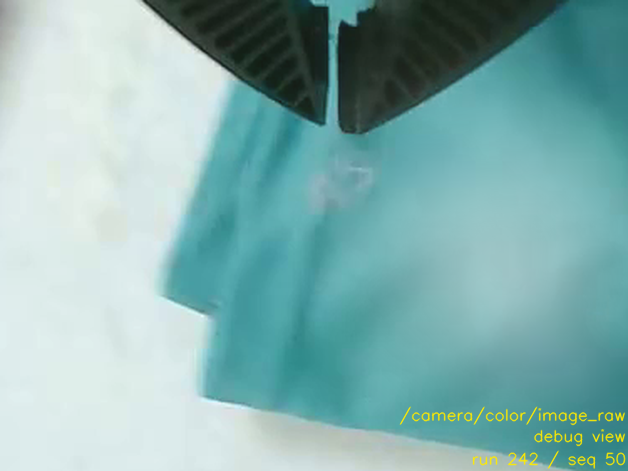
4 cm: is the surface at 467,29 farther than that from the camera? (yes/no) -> yes
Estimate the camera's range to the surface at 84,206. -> 20.5 cm
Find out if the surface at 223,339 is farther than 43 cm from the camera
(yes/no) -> no
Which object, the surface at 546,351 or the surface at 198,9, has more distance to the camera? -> the surface at 546,351
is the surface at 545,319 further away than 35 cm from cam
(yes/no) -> no
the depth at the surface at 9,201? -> 20.5 cm
